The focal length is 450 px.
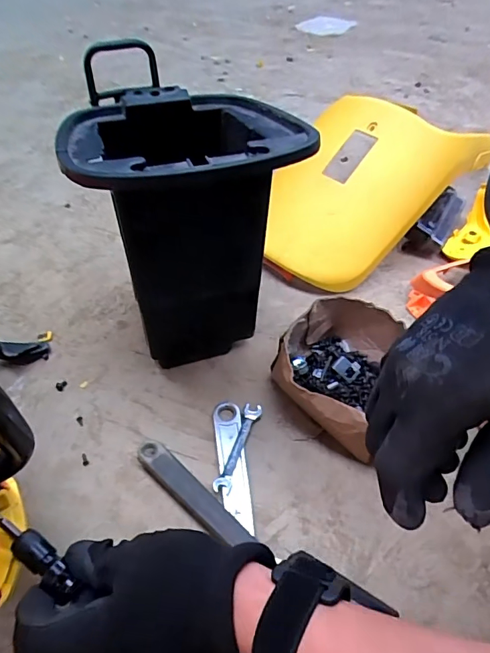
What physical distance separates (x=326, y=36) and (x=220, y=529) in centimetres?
185.2

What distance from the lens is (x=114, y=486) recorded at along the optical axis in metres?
0.56

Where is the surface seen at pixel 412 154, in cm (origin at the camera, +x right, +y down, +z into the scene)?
(31.8, -32.8, 85.8)

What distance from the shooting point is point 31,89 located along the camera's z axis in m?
1.37

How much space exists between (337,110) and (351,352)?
460mm

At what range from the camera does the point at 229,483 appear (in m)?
0.55

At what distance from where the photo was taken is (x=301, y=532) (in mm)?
529

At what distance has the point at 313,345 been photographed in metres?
0.70

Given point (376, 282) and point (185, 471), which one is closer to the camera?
point (185, 471)

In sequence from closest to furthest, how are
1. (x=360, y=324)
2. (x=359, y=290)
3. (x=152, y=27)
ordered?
1. (x=360, y=324)
2. (x=359, y=290)
3. (x=152, y=27)

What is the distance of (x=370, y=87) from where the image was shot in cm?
147.6

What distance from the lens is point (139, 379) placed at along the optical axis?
0.67 m

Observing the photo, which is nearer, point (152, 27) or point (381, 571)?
point (381, 571)

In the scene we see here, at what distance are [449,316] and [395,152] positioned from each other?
0.72m

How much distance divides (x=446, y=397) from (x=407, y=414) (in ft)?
0.07

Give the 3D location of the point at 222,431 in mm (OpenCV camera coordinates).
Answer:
(-30, 142, 608)

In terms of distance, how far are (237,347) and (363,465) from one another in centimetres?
25.6

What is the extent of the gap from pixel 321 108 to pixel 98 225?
35.30 inches

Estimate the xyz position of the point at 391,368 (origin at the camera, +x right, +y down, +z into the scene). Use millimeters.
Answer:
(77, 22, 236)

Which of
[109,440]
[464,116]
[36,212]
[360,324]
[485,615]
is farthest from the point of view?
[464,116]

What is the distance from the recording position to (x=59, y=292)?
790mm

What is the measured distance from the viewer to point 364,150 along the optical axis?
3.692 feet

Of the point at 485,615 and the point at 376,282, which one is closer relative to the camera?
the point at 485,615
